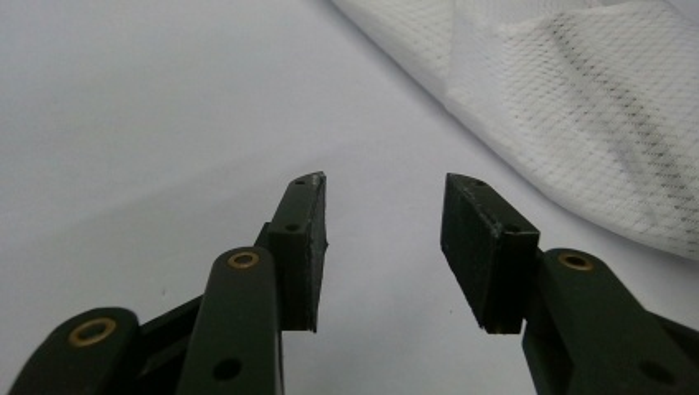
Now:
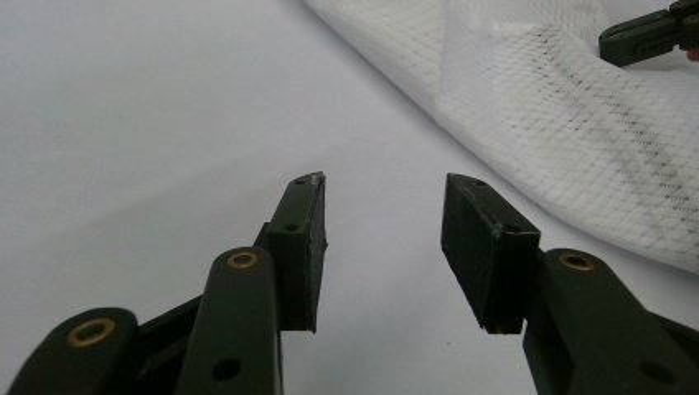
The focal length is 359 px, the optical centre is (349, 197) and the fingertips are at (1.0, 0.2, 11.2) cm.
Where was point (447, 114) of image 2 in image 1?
[456, 102]
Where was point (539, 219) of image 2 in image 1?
[538, 203]
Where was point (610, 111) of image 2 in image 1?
[611, 103]
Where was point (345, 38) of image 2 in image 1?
[359, 24]
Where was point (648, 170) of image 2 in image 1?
[645, 160]
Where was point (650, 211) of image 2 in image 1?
[645, 199]
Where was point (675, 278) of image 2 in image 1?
[671, 265]
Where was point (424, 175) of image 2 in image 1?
[427, 168]
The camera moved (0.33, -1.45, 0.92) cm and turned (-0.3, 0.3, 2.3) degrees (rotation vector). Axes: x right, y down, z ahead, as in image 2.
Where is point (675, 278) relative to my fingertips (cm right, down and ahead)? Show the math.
In image 1: (671, 265)
Lens distortion: small
Corrected for the turn = (671, 265) rotated by (0.3, -0.3, -2.3) degrees = (670, 250)
Shift in y = 250 - 278 = -28 px
Pixels from centre = 250 - 197 = 53 px
Depth = (focal length × move down - pixels from centre × move ahead) / shift = (359 × (-1.45) - 53 × 0.92) / (-28) = (-520.55 - 48.76) / (-28) = -569.31 / (-28) = 20.3 cm
Right of the camera ≈ 18.6 cm
Down from the camera ≈ 4.7 cm
Offset = (right, down, depth) - fingertips = (18.6, 4.7, 20.3) - (1.0, 0.2, 11.2) = (17.6, 4.5, 9.1) cm
Is that point where the fingertips would close? no
